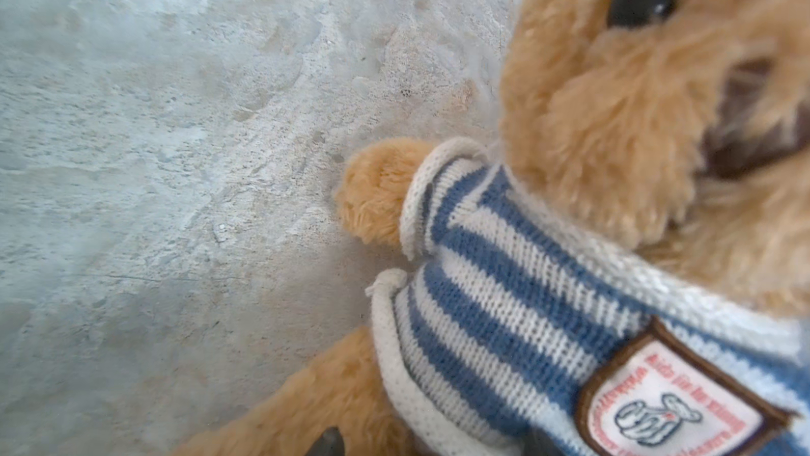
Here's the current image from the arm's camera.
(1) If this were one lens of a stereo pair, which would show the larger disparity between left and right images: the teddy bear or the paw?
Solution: The teddy bear
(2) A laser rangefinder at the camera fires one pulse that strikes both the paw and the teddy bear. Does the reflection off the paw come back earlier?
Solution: No
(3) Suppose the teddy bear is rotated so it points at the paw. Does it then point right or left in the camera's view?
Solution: Left
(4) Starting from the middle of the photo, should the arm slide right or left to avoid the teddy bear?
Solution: Left
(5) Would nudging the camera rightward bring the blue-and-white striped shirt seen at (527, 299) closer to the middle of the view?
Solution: Yes
